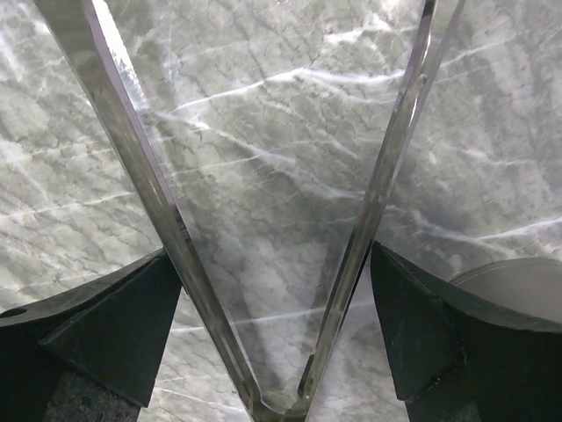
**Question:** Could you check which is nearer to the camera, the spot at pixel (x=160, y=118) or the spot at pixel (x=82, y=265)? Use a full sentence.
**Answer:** The spot at pixel (x=160, y=118) and the spot at pixel (x=82, y=265) differ in depth, and the closer of them is the spot at pixel (x=160, y=118).

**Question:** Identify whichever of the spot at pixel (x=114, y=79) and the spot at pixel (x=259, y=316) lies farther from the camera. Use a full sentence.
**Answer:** Comparing the spot at pixel (x=114, y=79) with the spot at pixel (x=259, y=316), the object at greater depth is the spot at pixel (x=259, y=316).

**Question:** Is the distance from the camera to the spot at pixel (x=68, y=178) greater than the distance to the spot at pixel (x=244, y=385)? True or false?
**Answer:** False

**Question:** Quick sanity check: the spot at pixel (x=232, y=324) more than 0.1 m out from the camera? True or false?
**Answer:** True

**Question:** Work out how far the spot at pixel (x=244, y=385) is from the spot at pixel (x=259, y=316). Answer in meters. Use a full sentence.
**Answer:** The spot at pixel (x=259, y=316) lies at a distance from the spot at pixel (x=244, y=385) of about 0.049 m.

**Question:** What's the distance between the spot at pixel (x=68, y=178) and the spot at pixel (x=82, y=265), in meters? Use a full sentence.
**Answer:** Measured in 3D, the distance from the spot at pixel (x=68, y=178) to the spot at pixel (x=82, y=265) is 0.042 m.

